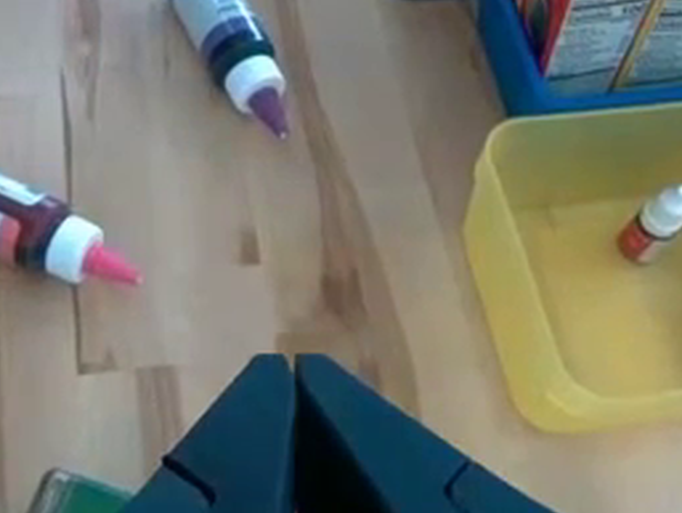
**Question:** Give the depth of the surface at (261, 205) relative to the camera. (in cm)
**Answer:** 41.2

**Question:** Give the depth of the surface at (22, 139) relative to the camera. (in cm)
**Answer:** 40.9

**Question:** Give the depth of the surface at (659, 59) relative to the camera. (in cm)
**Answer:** 41.6

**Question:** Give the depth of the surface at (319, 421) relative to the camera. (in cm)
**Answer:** 8.6

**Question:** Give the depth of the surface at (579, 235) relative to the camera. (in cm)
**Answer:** 43.2

